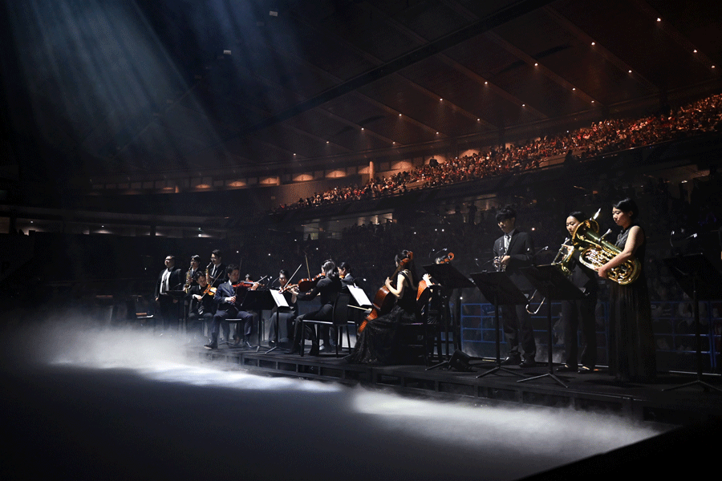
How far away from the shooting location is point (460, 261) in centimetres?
963

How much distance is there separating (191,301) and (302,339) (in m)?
2.96

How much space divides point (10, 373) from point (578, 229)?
6367mm

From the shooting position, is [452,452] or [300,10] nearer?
[452,452]

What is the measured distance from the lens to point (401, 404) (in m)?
4.13

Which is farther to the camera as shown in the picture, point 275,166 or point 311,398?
point 275,166

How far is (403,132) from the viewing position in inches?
796

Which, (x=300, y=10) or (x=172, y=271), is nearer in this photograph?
(x=172, y=271)

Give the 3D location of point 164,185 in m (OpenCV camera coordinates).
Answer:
(-9.31, -2.60, 23.58)

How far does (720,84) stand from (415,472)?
56.0 ft

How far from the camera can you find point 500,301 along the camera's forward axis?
418 cm

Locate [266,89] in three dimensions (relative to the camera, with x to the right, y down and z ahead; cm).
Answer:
(-326, -523, 1725)

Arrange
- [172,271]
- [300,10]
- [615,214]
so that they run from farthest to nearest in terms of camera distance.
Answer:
[300,10], [172,271], [615,214]

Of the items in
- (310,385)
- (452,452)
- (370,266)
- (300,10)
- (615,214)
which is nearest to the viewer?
(452,452)

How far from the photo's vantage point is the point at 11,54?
13578 millimetres

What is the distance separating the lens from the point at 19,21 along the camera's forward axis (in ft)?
38.8

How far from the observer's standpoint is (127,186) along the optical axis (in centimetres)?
2334

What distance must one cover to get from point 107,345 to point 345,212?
25.9ft

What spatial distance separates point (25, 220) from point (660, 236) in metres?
19.5

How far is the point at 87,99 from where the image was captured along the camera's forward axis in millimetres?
17156

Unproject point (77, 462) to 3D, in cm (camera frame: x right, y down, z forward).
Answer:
(-150, 118, 264)

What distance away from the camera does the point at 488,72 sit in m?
15.8

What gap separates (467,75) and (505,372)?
13331 mm
